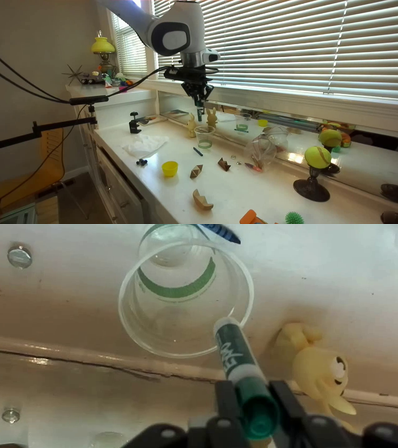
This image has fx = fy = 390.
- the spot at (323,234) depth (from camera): 377mm
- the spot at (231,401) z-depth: 146mm
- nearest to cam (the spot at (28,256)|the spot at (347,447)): The spot at (347,447)
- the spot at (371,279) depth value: 417mm
